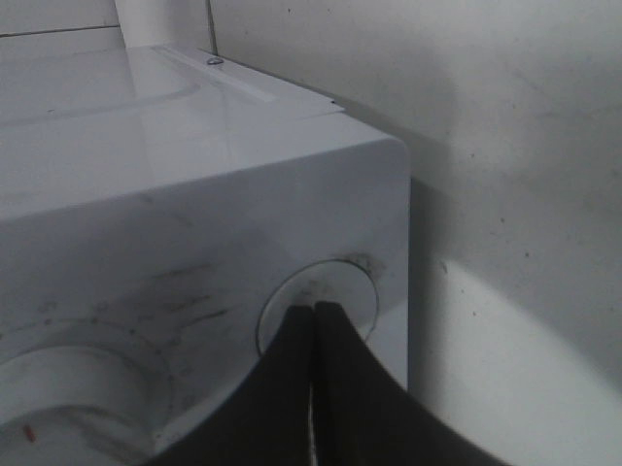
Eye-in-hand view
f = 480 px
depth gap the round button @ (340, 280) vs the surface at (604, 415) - 2.4cm.
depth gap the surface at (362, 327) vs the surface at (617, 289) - 4.1cm.
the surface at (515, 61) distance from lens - 10.9cm.
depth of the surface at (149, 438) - 10.1cm.
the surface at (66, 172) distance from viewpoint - 11.2cm.
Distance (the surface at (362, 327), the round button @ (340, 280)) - 1.8cm.
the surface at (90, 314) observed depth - 10.4cm.
